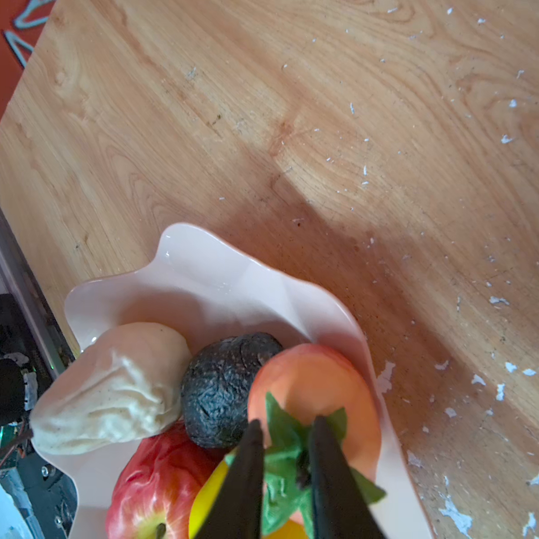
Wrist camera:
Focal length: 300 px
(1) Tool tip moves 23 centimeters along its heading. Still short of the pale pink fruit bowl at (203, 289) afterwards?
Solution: No
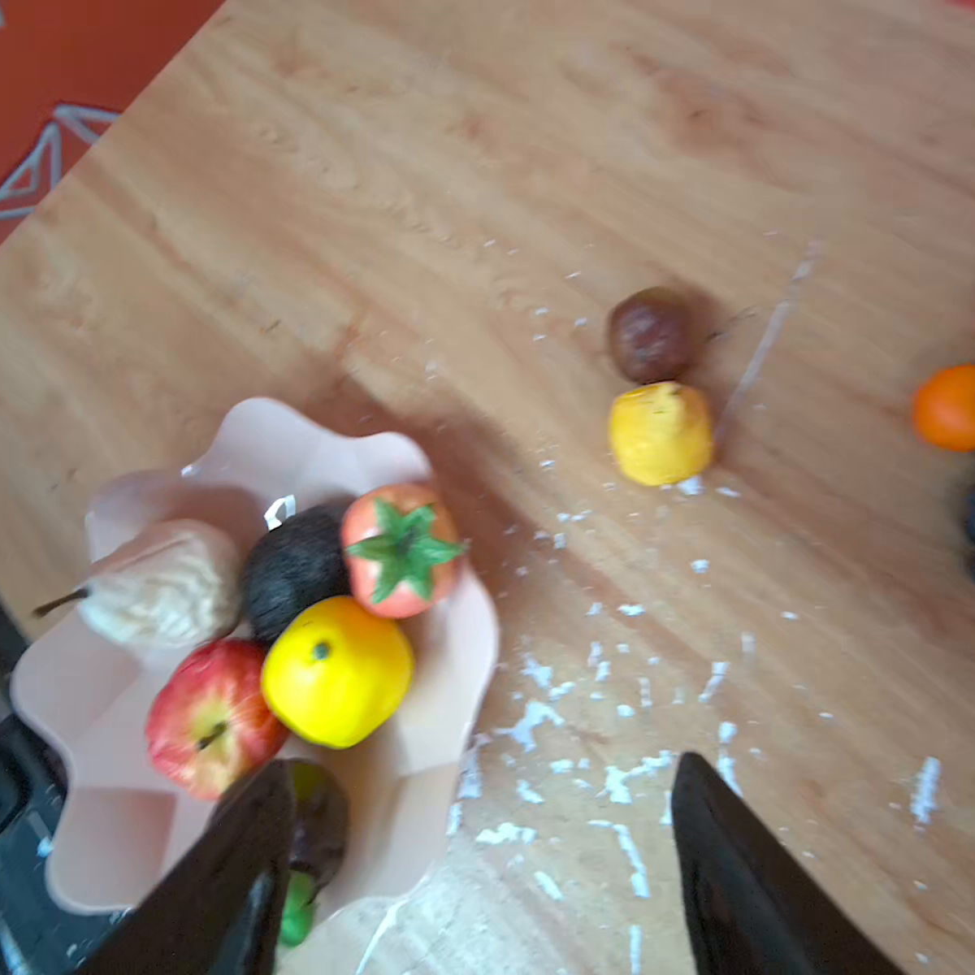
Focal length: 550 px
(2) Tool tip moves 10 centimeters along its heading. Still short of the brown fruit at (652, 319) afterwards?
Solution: Yes
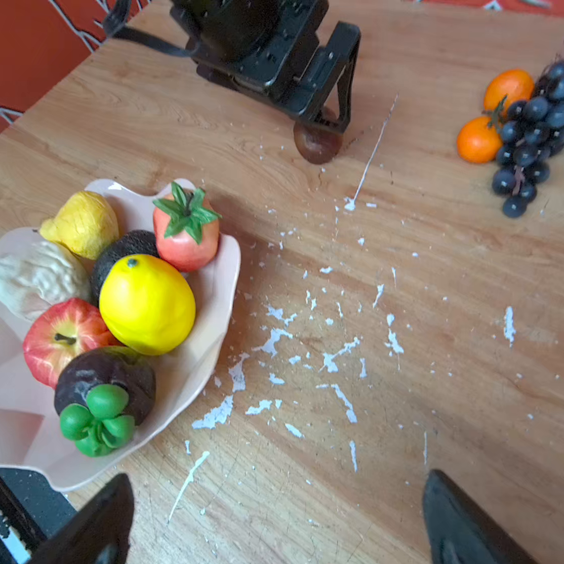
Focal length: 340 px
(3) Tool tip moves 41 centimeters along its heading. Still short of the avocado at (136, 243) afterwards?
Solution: No
